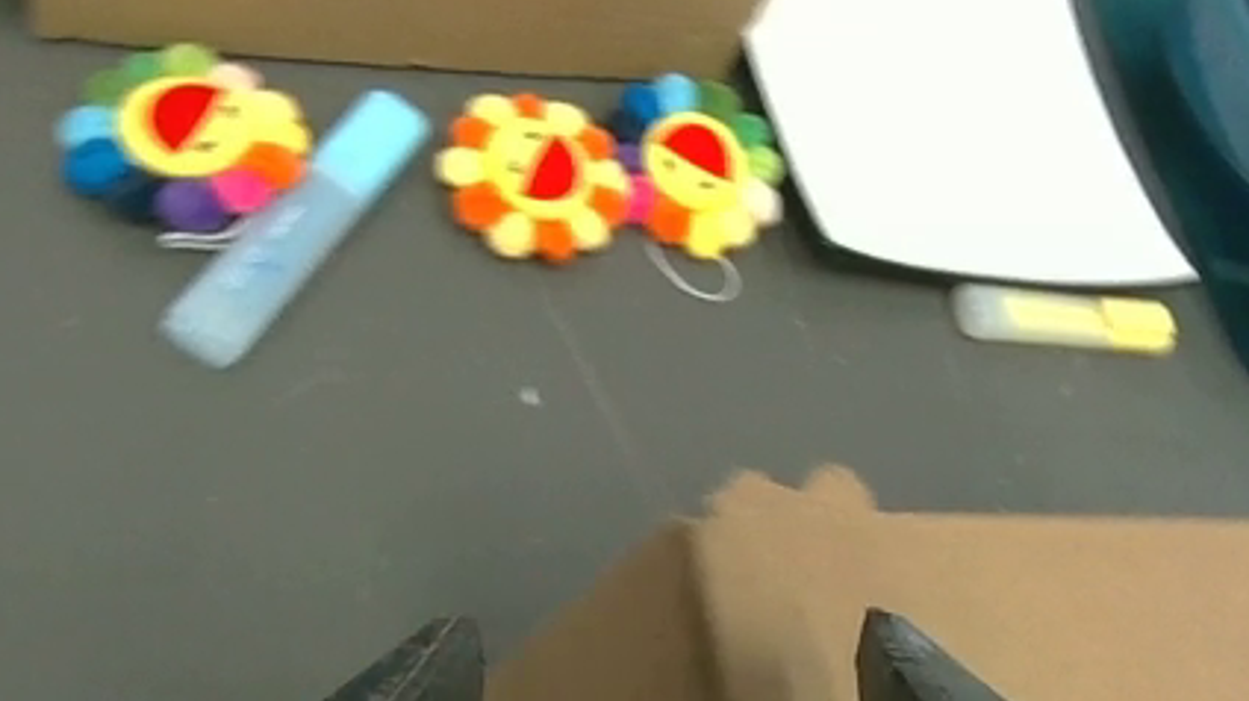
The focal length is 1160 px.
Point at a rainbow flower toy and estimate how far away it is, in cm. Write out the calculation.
Pixel: (175, 139)
Opposite edges: (84, 91), (281, 190)
Size in the image = √((281 − 84)² + (190 − 91)²) = 220 px
Physical size ≈ 6.7 cm
Distance from the camera = focal length × physical size ÷ size in the image = 1160 × 6.7 ÷ 220 = 35.3 cm
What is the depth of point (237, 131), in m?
0.355
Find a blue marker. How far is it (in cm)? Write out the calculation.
Pixel: (245, 287)
Opposite edges: (271, 205), (329, 256)
Size in the image = √((329 − 271)² + (256 − 205)²) = 77 px
Physical size ≈ 2.2 cm
Distance from the camera = focal length × physical size ÷ size in the image = 1160 × 2.2 ÷ 77 = 33.1 cm
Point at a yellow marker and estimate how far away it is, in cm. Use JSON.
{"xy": [1000, 316], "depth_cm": 48.3}
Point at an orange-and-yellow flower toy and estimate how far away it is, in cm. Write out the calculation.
Pixel: (534, 172)
Opposite edges: (440, 179), (628, 179)
Size in the image = 628 − 440 = 188 px
Physical size ≈ 6.9 cm
Distance from the camera = focal length × physical size ÷ size in the image = 1160 × 6.9 ÷ 188 = 42.6 cm
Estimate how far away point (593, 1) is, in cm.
42.0
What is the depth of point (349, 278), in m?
0.373
